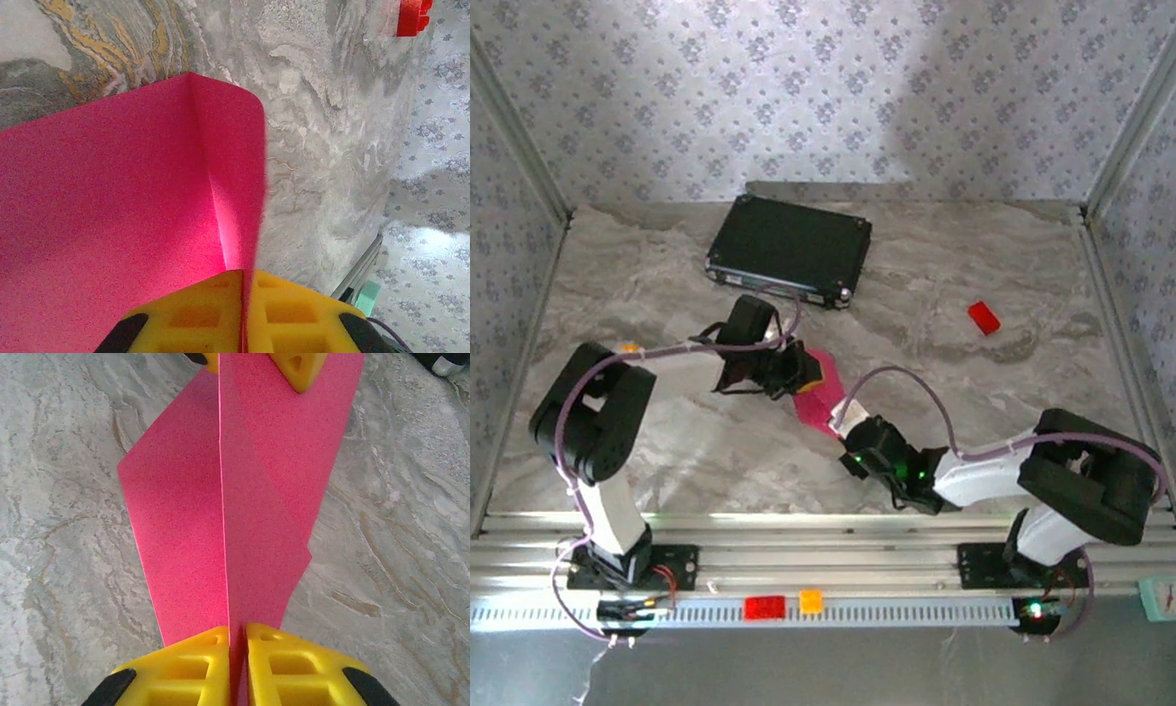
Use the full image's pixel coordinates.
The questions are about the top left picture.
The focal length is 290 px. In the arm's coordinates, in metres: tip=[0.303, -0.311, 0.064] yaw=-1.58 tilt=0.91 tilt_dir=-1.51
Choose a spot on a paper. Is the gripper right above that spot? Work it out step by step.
Paper: pixel (124, 220)
Spot straight below the gripper: (159, 238)
Gap right in the image ≈ -0.013 m
Gap up in the image ≈ 0.015 m
Image right, in the arm's axes = (cos(yaw), sin(yaw)) = (cos(-1.58), sin(-1.58)) = (-0.009, -1.000)
Image up, in the arm's axes = (-sin(yaw), cos(yaw)) = (1.000, -0.009)
Move = gap right × image right + gap up × image up = -0.013 × (-0.009, -1.000) + 0.015 × (1.000, -0.009) = (0.015, 0.013) m
Goal = tip + move = (0.303, -0.311) + (0.015, 0.013) = (0.318, -0.298) m
Distance to move = √(0.015² + 0.013²) = 0.01985 m
Lined up (within 0.02 m)? 0.01985 < 0.02, so yes
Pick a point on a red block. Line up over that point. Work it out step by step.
Red block: pixel (411, 16)
Spot straight below the gripper: (159, 238)
Gap right in the image ≈ 0.317 m
Gap up in the image ≈ 0.109 m
Image right, in the arm's axes = (cos(yaw), sin(yaw)) = (cos(-1.58), sin(-1.58)) = (-0.009, -1.000)
Image up, in the arm's axes = (-sin(yaw), cos(yaw)) = (1.000, -0.009)
Move = gap right × image right + gap up × image up = 0.317 × (-0.009, -1.000) + 0.109 × (1.000, -0.009) = (0.106, -0.318) m
Goal = tip + move = (0.303, -0.311) + (0.106, -0.318) = (0.409, -0.629) m
Distance to move = √(0.106² + (-0.318)²) = 0.335 m
Lined up to begin with (within 0.02 m)? 0.335 ≥ 0.02, so no
